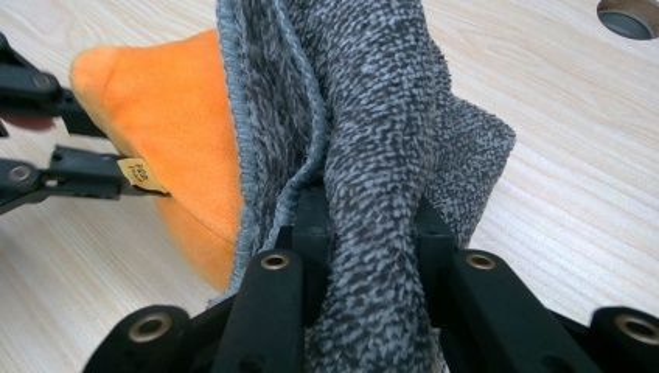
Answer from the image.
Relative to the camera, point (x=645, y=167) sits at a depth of 21.0 centimeters.
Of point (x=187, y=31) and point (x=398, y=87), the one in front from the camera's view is point (x=398, y=87).
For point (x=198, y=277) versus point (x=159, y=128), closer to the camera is point (x=159, y=128).
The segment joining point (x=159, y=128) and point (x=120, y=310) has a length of 12.5 centimeters.
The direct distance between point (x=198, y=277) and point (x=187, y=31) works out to 20.6 centimeters.
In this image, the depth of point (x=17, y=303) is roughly 19.8 centimeters.
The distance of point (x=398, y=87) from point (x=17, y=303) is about 25.0 centimeters.
